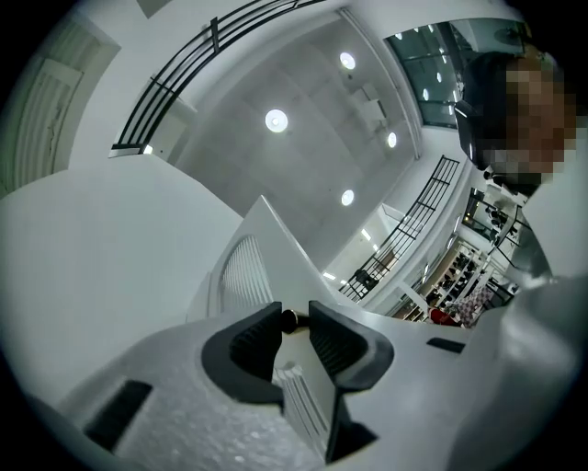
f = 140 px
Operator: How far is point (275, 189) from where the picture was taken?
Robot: 464 centimetres
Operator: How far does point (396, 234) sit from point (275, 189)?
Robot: 471 centimetres
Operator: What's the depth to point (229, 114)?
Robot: 293 centimetres
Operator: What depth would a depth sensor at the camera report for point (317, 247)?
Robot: 631 centimetres
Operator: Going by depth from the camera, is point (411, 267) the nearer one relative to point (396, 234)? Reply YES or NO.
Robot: YES
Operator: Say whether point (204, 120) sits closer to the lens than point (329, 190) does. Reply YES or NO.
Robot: YES
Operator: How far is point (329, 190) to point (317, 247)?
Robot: 259 centimetres
